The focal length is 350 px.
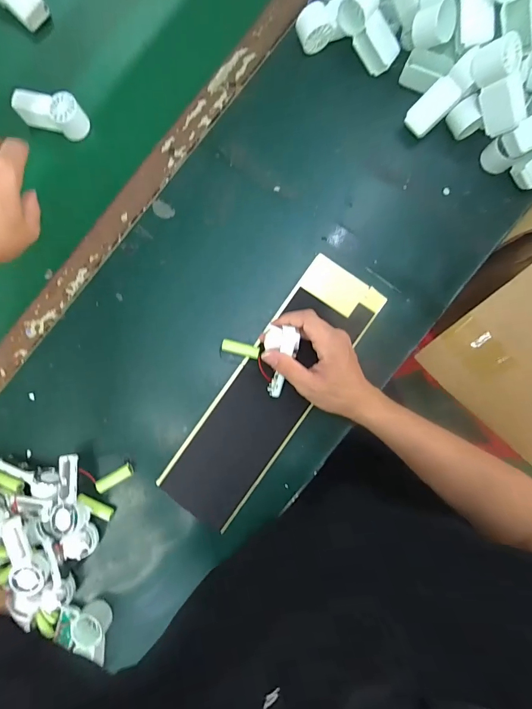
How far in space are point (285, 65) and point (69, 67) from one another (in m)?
0.307

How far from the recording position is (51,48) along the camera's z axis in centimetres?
49.2

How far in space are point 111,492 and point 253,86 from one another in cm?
59.0

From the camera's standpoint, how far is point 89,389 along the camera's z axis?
466 mm

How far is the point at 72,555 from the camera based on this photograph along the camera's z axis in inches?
16.61

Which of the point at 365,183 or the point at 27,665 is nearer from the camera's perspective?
the point at 27,665

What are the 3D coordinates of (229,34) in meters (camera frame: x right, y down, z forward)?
(-0.054, -0.449, 0.498)

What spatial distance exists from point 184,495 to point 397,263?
1.368 feet

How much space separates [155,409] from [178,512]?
0.461 ft

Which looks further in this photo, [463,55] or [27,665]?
[463,55]

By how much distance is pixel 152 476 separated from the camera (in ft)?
1.512

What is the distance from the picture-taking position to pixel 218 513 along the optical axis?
0.455 metres

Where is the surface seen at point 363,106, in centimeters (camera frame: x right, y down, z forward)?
(13.0, -33.6, 49.7)

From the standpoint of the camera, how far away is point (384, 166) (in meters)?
0.498

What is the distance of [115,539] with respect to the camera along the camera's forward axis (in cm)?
45.5

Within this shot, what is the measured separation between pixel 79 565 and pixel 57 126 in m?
0.609

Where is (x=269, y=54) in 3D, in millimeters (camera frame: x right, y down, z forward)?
(2, -410, 490)

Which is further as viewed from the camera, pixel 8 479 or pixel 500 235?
pixel 500 235

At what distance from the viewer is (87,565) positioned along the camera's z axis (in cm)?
46.0

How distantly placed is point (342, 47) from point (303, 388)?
460mm

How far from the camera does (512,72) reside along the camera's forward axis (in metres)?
0.424
